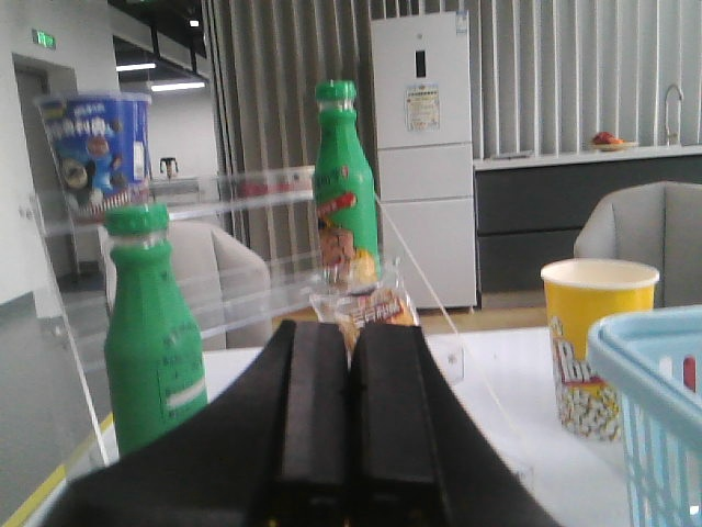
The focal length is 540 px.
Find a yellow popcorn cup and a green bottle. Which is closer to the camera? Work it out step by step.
Yellow popcorn cup: at (588, 290), depth ≈ 56.1 cm
Green bottle: at (155, 343), depth ≈ 36.6 cm
Compare the depths: 36.6 < 56.1
Answer: green bottle
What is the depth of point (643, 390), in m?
0.330
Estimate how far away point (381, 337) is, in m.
0.105
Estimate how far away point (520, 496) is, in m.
0.069
